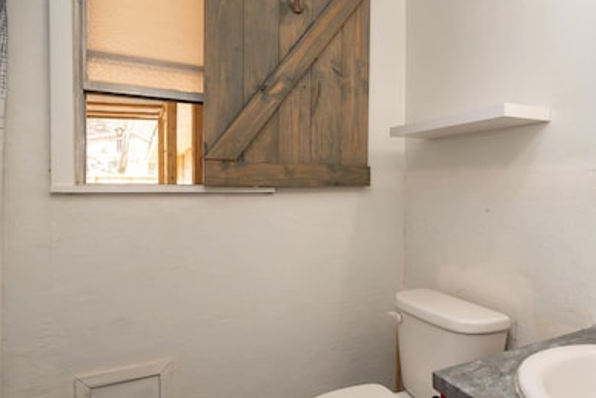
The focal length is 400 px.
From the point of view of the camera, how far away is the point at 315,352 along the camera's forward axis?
68.6 inches

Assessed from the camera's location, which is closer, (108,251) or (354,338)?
(108,251)

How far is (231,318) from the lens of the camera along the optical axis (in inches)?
63.9

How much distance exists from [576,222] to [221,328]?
1.29 meters

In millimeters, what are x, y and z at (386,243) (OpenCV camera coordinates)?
(426, 212, 1854)

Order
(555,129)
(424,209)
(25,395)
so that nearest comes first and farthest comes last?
(555,129) → (25,395) → (424,209)

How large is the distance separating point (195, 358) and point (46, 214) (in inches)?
27.9

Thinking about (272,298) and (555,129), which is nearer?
(555,129)

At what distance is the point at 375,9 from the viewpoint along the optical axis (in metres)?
1.84

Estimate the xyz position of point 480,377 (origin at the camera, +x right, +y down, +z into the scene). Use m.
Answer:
(0.38, 0.37, 0.78)

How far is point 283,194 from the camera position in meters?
1.69

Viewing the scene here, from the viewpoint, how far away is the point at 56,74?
4.69ft

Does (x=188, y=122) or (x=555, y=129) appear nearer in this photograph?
(x=555, y=129)

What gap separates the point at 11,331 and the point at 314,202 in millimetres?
1095

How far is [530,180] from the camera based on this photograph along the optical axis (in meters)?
1.21

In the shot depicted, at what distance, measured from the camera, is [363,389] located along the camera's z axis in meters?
1.41

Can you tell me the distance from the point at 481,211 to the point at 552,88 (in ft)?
1.57

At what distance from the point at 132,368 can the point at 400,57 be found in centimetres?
169

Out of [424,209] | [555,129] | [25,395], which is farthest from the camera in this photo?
[424,209]

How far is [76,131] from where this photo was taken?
153 centimetres

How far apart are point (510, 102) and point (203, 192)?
115 cm

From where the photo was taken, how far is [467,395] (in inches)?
28.1

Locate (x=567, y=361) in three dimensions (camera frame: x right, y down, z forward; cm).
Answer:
(59, 36, 80)
